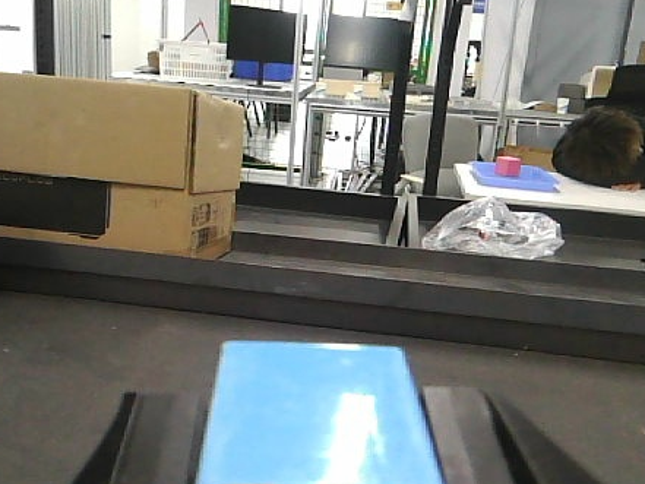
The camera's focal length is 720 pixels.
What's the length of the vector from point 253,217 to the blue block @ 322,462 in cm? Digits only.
160
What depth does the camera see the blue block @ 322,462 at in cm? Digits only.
9
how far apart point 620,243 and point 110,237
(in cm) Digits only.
123
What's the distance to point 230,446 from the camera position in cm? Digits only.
9
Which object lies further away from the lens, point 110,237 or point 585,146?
point 585,146
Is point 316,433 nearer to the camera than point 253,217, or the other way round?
point 316,433
